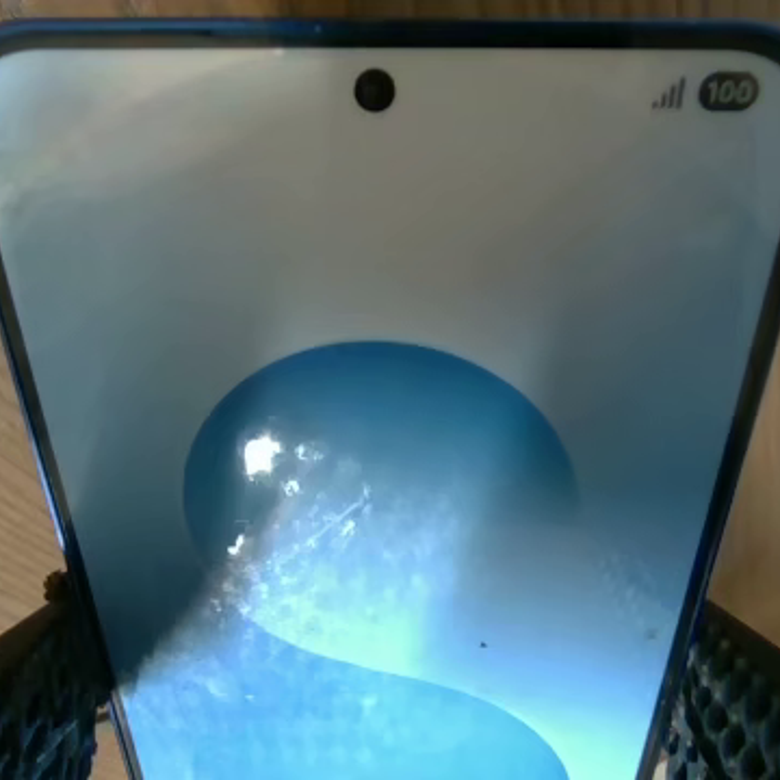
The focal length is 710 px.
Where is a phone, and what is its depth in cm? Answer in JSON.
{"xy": [391, 252], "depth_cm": 6.5}
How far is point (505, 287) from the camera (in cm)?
6.6
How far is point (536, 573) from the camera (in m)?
0.08
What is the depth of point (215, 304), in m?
0.07
